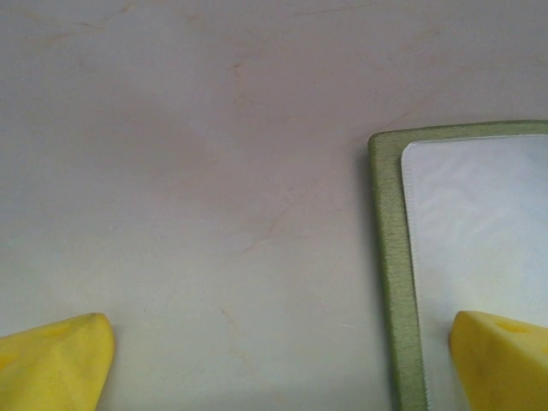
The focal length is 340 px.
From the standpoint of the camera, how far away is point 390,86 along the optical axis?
0.114 m

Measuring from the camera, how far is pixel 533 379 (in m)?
0.064

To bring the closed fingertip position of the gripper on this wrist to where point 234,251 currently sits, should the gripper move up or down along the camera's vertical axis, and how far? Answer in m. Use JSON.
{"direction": "up", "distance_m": 0.021}

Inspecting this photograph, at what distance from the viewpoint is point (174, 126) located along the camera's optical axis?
0.108m

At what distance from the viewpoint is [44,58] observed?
0.108 m

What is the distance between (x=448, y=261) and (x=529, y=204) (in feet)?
0.114

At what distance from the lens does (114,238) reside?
102 millimetres

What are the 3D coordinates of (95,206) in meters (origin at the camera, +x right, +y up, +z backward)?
(-0.055, -0.001, -0.103)

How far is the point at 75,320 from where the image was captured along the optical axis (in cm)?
8.6

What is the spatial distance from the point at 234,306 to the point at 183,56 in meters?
0.082

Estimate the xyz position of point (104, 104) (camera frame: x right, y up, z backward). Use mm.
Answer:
(-54, 32, -107)

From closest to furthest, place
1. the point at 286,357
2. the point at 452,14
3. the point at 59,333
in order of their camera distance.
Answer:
the point at 59,333 → the point at 286,357 → the point at 452,14

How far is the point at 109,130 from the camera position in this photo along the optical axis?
0.106 meters

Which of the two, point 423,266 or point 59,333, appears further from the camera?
point 423,266

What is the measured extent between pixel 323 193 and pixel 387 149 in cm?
2.6

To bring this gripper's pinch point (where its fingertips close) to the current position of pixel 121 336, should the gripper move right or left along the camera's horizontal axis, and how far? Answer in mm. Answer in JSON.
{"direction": "left", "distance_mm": 46}

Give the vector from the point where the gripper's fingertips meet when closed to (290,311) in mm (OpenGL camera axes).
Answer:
(3, 3, -8)

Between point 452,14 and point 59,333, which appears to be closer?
point 59,333

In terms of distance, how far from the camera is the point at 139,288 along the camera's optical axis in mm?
100

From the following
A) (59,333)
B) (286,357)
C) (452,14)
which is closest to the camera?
(59,333)

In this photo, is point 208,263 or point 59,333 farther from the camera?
point 208,263

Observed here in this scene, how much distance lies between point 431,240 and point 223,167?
0.230 ft

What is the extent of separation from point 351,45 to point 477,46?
46mm

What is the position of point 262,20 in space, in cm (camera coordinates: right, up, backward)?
(-0.4, 6.4, -11.5)

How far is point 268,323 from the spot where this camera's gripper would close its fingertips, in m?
0.008

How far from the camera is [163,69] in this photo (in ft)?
0.362

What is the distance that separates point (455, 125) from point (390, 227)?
42mm
